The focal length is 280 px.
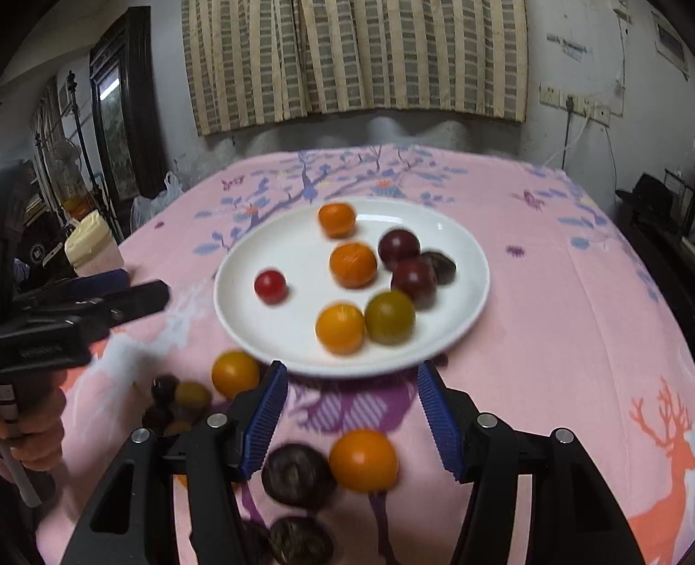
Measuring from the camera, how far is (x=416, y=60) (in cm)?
71.6

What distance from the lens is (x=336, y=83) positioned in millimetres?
791

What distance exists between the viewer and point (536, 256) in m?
0.272

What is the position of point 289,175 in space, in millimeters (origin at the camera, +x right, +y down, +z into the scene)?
(-122, -224, 544)

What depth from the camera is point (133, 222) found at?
100.5cm

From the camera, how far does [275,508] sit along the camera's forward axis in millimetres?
123

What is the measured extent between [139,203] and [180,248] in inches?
39.52

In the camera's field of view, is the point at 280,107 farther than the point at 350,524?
Yes

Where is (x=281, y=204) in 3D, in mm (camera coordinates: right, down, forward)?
(-109, -129, 439)

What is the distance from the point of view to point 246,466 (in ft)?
0.200

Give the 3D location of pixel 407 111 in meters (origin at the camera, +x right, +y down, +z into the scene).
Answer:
(0.227, -0.663, 0.912)

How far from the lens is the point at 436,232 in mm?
298

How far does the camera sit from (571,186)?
42.4 centimetres

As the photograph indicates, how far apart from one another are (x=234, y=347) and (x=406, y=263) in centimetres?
16.3

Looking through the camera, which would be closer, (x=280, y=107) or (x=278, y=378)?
(x=278, y=378)

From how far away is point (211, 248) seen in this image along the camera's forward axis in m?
0.368

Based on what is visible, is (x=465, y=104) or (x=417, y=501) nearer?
(x=417, y=501)

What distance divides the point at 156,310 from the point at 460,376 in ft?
0.669

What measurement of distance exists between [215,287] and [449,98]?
100.8 cm

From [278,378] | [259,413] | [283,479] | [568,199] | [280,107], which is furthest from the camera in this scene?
[280,107]

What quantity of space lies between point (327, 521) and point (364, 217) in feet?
1.049

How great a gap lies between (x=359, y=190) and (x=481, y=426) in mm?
429

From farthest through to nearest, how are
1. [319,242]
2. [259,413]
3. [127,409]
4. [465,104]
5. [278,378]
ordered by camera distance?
[465,104] > [319,242] > [127,409] > [278,378] > [259,413]
